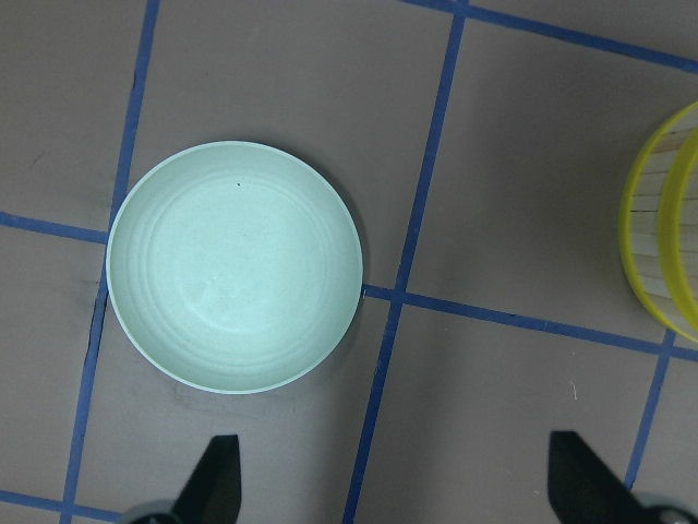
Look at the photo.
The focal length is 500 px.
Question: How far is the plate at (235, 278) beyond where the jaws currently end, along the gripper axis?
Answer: About 0.268 m.

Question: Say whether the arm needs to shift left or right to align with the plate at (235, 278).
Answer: Left.

